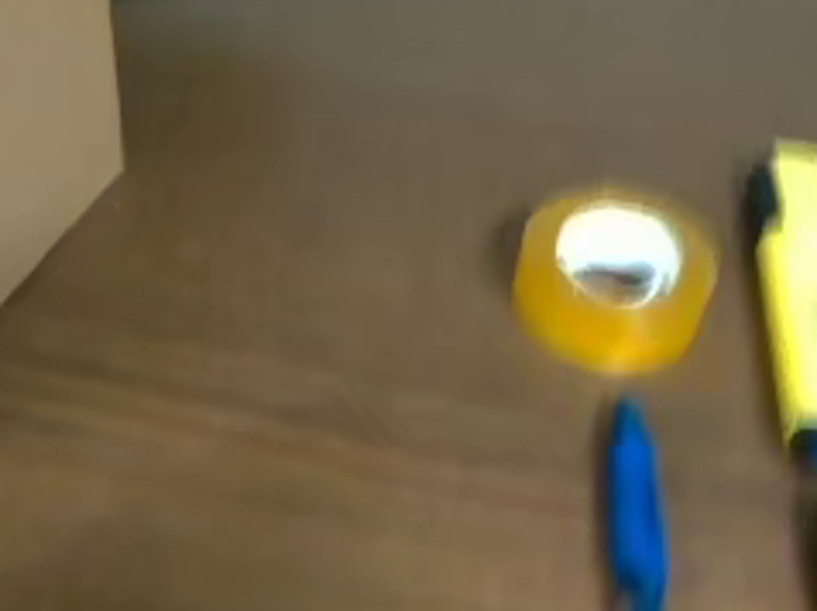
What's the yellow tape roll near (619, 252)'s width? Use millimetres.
About 53 millimetres

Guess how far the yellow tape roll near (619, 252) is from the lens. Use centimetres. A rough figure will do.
About 33 centimetres

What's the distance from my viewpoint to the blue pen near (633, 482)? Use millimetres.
About 271 millimetres

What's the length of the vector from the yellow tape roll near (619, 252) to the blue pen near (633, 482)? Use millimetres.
About 80 millimetres

